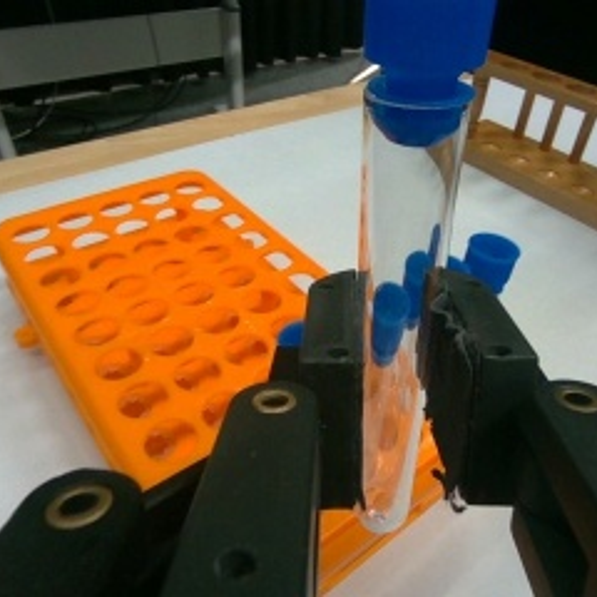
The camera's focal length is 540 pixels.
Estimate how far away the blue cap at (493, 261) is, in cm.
16.1
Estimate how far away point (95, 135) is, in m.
1.816
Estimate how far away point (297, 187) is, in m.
0.427
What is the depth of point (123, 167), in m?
0.430
